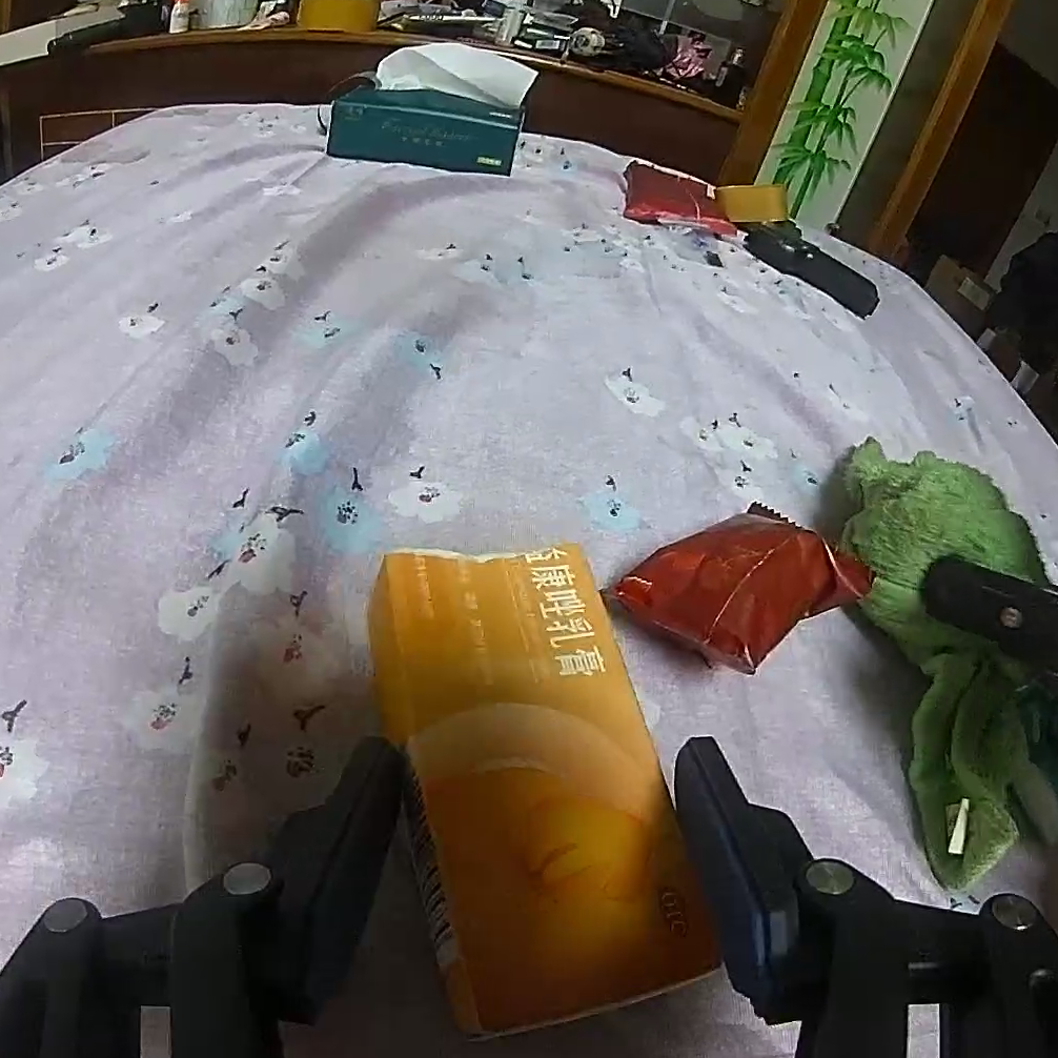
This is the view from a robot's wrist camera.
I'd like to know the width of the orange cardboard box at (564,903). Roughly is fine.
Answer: 5 centimeters
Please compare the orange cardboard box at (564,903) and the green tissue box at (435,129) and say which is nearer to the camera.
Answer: the orange cardboard box
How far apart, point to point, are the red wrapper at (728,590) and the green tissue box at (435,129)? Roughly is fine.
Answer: 42 centimeters
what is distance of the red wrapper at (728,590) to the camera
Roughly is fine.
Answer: 16 centimeters
